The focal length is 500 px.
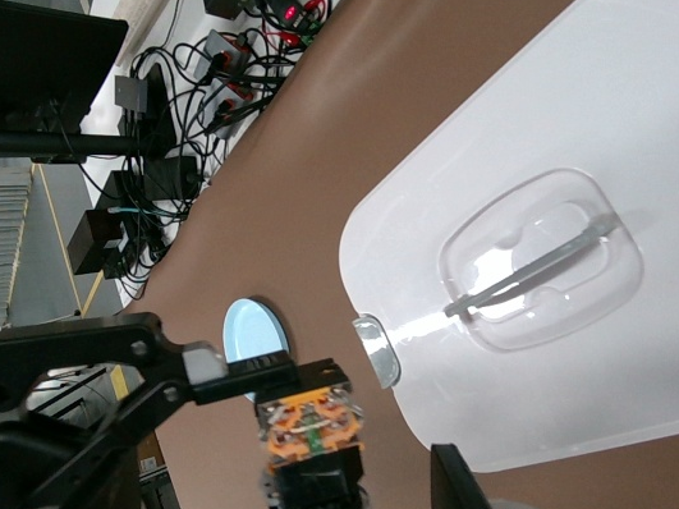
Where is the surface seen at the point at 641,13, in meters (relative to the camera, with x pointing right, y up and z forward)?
(0.157, 0.125, 0.268)

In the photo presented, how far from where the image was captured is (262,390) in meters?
0.204

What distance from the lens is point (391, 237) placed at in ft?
1.336

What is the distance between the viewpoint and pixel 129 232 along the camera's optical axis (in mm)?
1129

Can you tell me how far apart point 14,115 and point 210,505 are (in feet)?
2.966

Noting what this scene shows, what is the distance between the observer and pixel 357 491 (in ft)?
0.637

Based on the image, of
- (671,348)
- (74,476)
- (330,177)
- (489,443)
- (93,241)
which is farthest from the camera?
(93,241)

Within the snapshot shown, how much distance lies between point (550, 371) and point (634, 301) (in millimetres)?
71

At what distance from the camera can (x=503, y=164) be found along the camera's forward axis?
1.092 ft

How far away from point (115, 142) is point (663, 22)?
3.235 feet

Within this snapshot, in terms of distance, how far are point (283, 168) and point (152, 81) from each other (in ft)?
1.611

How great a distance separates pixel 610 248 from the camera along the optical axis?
0.952ft

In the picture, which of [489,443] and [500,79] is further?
[489,443]

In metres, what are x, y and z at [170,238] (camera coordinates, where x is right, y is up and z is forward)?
(-0.367, 0.035, 1.060)

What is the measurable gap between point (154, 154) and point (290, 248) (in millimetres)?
475

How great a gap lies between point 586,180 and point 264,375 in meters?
0.219

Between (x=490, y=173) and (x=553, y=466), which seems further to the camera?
(x=553, y=466)

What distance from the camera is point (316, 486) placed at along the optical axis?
0.622ft

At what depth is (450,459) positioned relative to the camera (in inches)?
5.26

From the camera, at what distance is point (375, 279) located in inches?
16.62

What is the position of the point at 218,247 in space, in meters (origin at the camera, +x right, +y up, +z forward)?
(-0.224, 0.013, 0.904)

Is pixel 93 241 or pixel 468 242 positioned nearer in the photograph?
pixel 468 242

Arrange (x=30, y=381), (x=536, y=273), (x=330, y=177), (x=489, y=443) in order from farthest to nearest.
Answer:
(x=330, y=177) → (x=489, y=443) → (x=536, y=273) → (x=30, y=381)
